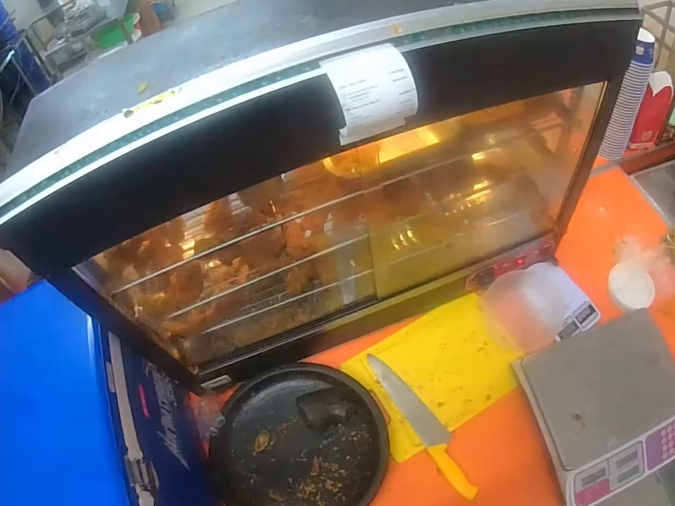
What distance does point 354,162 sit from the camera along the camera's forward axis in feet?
2.196

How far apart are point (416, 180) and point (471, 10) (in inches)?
13.16

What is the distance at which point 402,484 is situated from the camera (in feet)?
2.378

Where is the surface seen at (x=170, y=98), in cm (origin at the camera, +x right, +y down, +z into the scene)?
(-16.5, -15.9, 39.8)

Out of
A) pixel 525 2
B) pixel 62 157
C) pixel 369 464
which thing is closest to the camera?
pixel 62 157

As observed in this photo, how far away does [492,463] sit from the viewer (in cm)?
73.4

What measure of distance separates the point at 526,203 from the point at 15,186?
92.0cm

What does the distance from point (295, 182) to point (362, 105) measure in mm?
323

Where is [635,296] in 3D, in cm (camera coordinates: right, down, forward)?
(69.8, 8.3, 84.7)

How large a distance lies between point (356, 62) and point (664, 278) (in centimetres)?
92.1

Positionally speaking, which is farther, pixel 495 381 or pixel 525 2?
pixel 495 381

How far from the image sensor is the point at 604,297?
0.882m

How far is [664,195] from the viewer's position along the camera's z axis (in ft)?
3.302

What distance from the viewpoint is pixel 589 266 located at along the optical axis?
932mm

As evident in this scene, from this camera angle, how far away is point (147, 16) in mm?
3504

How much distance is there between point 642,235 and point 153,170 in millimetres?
1097

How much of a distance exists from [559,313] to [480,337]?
19.0 cm

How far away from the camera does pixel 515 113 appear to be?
0.674 meters

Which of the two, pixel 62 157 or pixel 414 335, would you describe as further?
pixel 414 335

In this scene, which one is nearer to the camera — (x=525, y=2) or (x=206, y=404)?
(x=525, y=2)

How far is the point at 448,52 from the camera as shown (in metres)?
0.883

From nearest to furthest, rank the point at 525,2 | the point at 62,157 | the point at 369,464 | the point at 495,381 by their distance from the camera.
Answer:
the point at 62,157, the point at 525,2, the point at 369,464, the point at 495,381

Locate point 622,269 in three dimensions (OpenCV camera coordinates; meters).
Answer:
(0.688, 0.023, 0.891)
